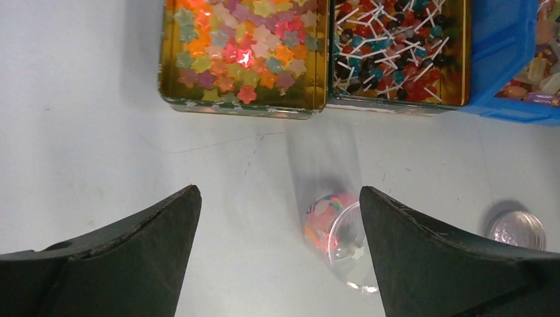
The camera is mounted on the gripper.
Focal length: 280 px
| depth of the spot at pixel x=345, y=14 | 13.6 in |
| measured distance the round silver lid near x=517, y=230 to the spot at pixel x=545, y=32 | 10.1 in |
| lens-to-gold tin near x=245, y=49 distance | 13.0 in |
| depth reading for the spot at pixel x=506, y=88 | 13.7 in |
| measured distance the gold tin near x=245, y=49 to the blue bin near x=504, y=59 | 11.0 in |
